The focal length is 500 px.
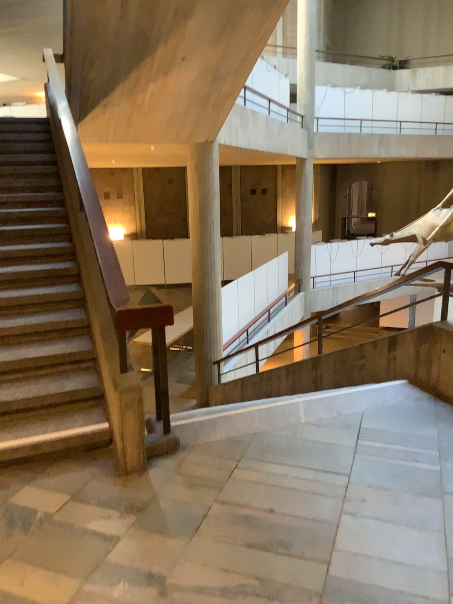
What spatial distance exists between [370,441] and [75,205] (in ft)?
8.42

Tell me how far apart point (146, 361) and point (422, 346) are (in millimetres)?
2051

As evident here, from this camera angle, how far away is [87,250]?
3428mm

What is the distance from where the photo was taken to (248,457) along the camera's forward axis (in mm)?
2887

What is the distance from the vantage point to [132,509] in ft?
8.05

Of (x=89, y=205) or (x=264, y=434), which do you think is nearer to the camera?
(x=264, y=434)

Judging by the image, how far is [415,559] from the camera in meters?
2.07

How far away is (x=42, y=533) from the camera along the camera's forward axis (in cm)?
232

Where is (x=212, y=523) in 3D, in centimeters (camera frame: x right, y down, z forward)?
(-6, 106, 233)

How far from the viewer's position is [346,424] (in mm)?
3236

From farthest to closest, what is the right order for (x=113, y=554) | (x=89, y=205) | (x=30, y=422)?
(x=89, y=205) → (x=30, y=422) → (x=113, y=554)

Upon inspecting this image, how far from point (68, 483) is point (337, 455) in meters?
1.50

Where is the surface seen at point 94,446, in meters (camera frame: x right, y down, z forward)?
(-0.79, 0.91, 3.04)

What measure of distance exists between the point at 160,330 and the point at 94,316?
2.39 feet

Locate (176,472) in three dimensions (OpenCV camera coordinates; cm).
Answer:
(-27, 97, 276)

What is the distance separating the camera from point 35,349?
3.62 metres

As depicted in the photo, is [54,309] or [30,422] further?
[54,309]

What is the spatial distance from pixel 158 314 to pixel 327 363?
8.74 ft

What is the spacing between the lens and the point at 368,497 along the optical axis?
8.09ft

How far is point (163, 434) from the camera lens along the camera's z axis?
296 centimetres

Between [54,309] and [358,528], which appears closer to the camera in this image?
[358,528]

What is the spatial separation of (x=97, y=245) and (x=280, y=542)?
2.18 metres

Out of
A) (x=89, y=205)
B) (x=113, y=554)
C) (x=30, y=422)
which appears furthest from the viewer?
(x=89, y=205)
